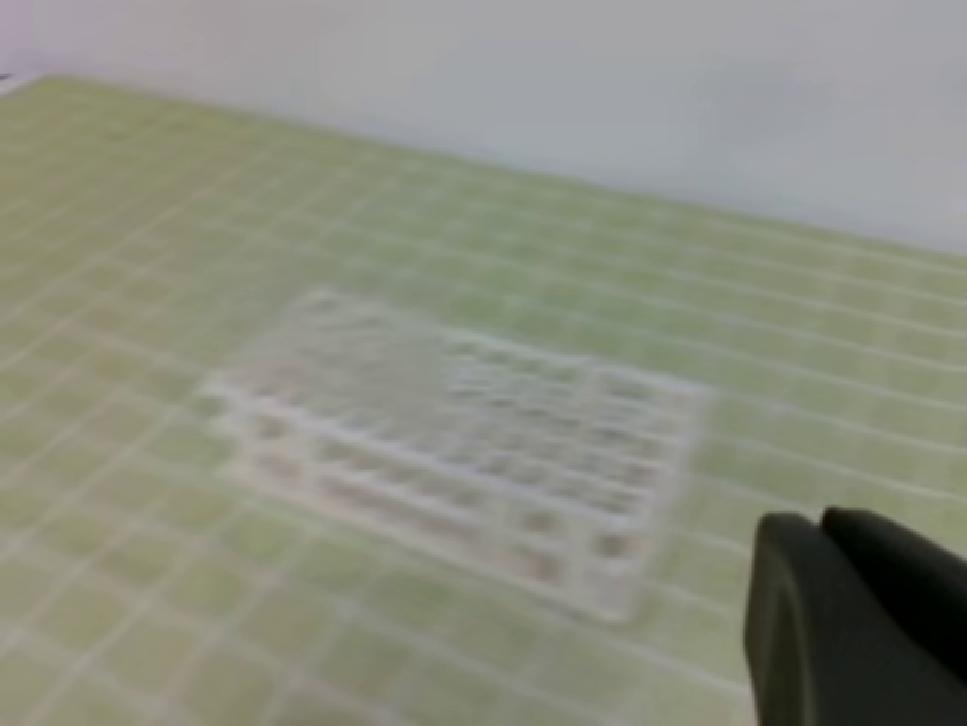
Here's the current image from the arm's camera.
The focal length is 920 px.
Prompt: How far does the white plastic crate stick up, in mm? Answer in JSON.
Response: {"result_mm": 68}

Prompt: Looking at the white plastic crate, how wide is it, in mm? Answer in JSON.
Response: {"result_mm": 120}

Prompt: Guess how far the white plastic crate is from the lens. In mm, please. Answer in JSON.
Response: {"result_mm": 423}

